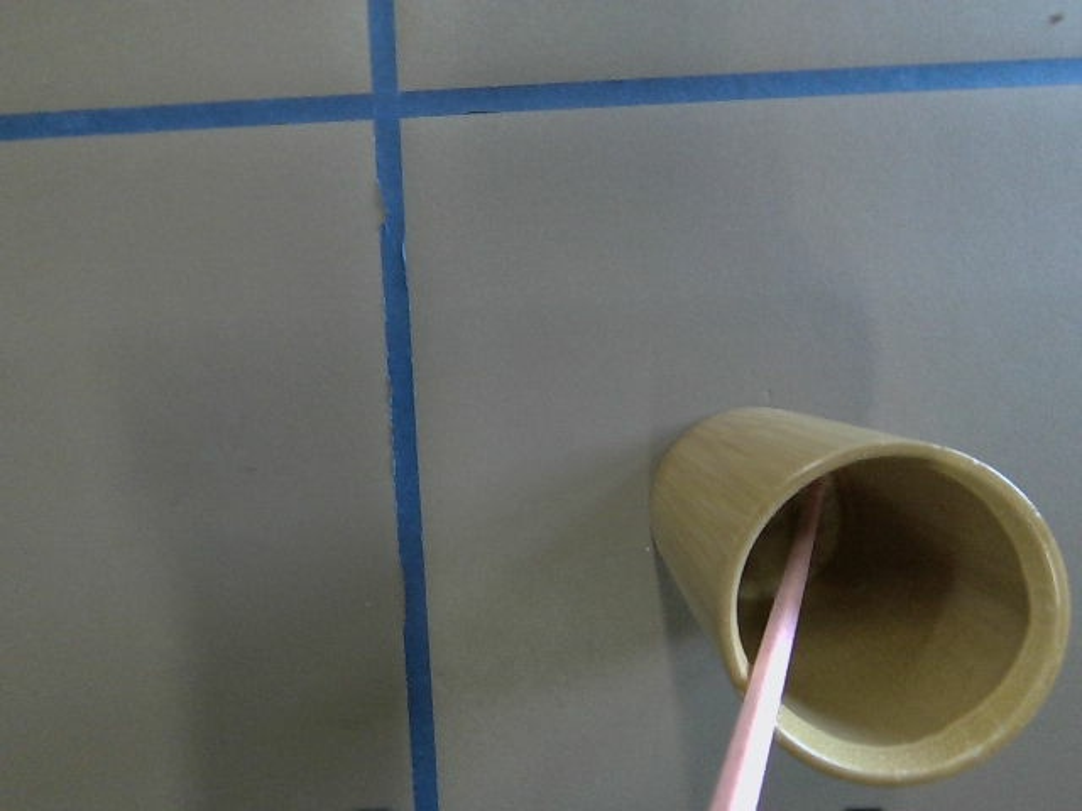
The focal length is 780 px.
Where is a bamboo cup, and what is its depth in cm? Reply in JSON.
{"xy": [710, 507], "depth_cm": 21.5}
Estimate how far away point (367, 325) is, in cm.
30.4
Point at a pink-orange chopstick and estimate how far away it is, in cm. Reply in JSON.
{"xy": [781, 634], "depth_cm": 19.6}
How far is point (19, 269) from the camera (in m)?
0.302
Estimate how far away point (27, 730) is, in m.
0.313
